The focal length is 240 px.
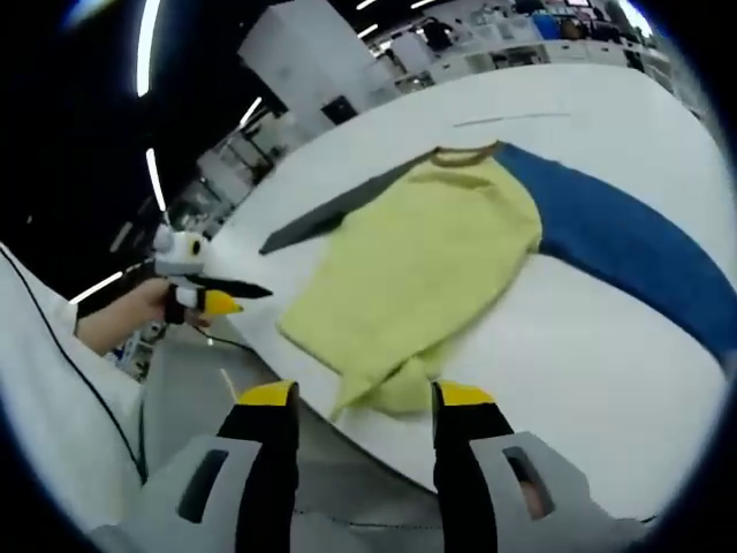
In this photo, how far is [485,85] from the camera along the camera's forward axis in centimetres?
52.9

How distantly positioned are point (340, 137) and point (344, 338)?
1.045 metres

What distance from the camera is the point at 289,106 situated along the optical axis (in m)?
2.712

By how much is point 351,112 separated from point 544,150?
9.032 ft

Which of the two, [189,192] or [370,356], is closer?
[370,356]

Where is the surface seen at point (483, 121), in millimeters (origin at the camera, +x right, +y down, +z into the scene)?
(245, -322, 387)

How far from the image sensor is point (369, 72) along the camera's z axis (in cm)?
201.0

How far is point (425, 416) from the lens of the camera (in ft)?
0.535

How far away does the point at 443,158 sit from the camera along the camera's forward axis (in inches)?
14.20

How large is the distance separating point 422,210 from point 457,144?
0.192 metres

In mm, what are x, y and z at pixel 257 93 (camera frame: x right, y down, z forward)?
(-1600, -2740, 2631)

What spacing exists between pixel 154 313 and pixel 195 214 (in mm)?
5969

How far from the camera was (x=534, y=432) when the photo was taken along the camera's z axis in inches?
4.24

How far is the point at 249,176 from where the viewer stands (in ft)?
16.304

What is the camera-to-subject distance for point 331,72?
2.079 m

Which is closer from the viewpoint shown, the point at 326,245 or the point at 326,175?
the point at 326,245

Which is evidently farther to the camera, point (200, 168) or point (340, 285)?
point (200, 168)

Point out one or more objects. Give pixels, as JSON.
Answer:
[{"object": "blue sleeve", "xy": [628, 236]}]
